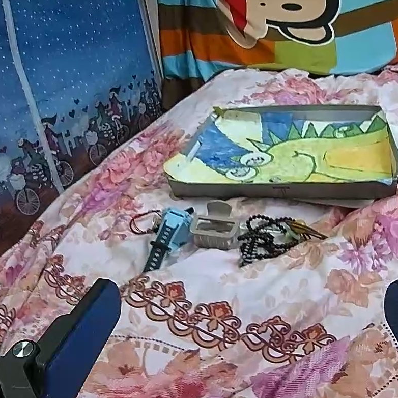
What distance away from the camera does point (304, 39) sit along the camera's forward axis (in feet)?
4.281

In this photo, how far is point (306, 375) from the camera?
7.29 inches

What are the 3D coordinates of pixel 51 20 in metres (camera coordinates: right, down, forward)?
(-0.581, -0.650, 0.938)

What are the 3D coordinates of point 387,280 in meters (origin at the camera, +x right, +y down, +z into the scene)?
(0.181, 0.082, 0.258)

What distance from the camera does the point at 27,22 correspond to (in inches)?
33.54

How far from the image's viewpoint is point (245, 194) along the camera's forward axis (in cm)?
45.2

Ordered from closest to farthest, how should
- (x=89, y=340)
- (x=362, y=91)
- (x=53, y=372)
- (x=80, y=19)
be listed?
(x=53, y=372) → (x=89, y=340) → (x=362, y=91) → (x=80, y=19)

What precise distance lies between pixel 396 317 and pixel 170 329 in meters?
0.201

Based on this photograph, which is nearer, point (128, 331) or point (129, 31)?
point (128, 331)

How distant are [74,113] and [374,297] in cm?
114.7

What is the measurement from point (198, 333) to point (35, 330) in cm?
21.2

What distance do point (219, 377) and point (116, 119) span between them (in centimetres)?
124.7

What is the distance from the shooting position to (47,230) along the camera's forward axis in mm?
500

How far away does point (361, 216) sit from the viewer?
1.110 feet

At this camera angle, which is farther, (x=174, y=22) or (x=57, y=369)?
(x=174, y=22)

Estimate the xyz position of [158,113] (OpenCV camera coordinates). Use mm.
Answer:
(-221, -449, 1619)

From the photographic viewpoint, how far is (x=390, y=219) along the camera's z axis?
312mm

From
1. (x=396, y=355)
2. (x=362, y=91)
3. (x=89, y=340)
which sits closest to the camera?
(x=89, y=340)

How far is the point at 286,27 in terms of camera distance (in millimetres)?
1356

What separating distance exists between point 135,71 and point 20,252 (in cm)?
115.0

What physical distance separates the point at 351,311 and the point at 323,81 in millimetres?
992

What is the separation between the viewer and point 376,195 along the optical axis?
369 millimetres

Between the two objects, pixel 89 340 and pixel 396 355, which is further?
pixel 396 355
